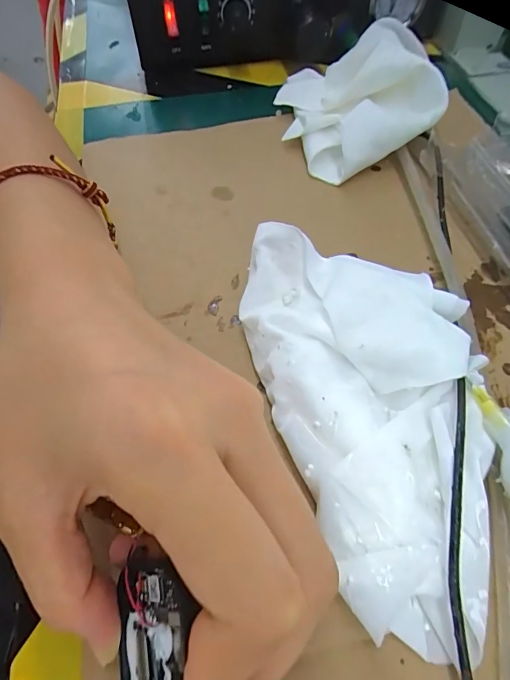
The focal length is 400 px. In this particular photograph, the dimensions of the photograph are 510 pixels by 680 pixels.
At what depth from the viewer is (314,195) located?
243mm

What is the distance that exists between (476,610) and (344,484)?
50mm

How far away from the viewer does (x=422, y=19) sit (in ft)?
1.06

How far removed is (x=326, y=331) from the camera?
0.16 meters

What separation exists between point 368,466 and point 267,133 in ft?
0.73

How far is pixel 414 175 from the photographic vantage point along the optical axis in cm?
22.5

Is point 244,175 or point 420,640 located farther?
point 244,175

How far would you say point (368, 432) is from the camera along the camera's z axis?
13.8 cm

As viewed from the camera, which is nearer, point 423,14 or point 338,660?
point 338,660

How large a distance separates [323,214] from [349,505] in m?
0.18

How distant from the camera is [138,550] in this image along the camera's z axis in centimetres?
12.5

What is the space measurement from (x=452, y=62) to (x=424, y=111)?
0.14 metres

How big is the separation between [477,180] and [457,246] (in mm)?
38

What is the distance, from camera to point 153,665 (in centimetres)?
11.2

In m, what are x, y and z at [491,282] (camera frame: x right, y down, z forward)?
(0.116, -0.028, 0.196)

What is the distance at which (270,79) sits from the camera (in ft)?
0.98

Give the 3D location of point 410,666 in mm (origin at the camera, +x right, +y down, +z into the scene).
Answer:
(47, 98, 120)

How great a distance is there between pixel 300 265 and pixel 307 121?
0.422 feet

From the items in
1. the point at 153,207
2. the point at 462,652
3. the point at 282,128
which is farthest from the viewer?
the point at 282,128

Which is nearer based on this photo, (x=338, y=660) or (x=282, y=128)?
(x=338, y=660)

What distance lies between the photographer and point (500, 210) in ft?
0.68

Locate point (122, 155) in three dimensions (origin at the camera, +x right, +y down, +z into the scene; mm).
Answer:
(-82, -115, 248)

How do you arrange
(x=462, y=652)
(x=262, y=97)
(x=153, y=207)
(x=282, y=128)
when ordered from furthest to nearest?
(x=262, y=97) → (x=282, y=128) → (x=153, y=207) → (x=462, y=652)
